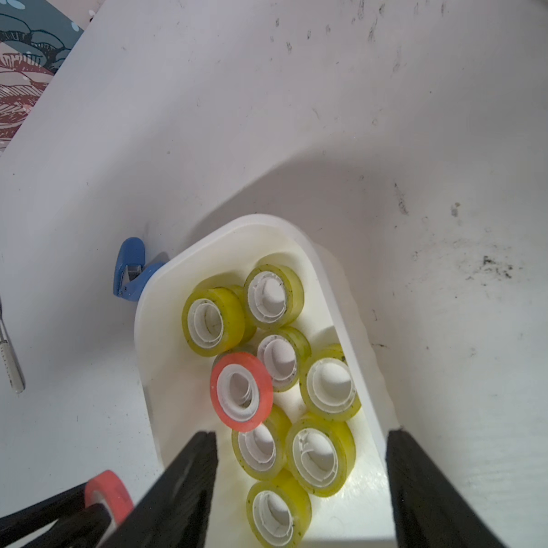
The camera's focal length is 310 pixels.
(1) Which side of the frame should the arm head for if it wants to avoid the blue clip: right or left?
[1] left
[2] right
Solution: 2
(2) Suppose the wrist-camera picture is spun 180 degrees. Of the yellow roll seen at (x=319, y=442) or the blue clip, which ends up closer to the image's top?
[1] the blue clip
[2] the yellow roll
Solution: 2
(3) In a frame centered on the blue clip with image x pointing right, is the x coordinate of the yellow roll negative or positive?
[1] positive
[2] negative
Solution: 1
